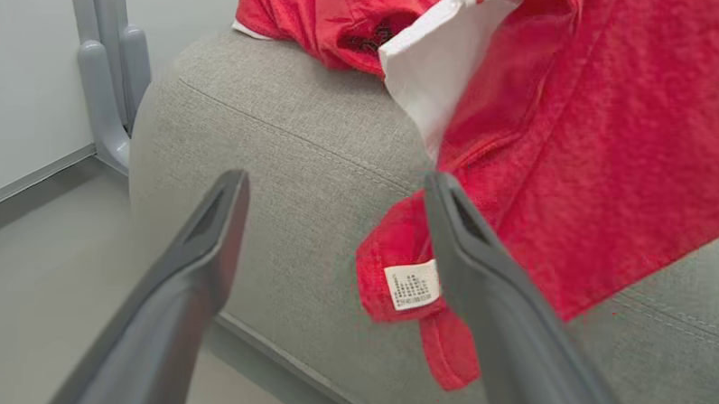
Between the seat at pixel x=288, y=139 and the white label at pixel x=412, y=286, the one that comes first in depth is the white label.
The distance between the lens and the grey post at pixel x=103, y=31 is 56.5 centimeters.
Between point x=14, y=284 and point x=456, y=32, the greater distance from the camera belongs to point x=14, y=284.
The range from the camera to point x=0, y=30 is 44.4 centimeters.
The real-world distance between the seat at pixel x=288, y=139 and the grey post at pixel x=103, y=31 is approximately 42.8 centimeters.
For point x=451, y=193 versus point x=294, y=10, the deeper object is point x=294, y=10.
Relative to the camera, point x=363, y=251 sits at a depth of 28.9 centimeters.
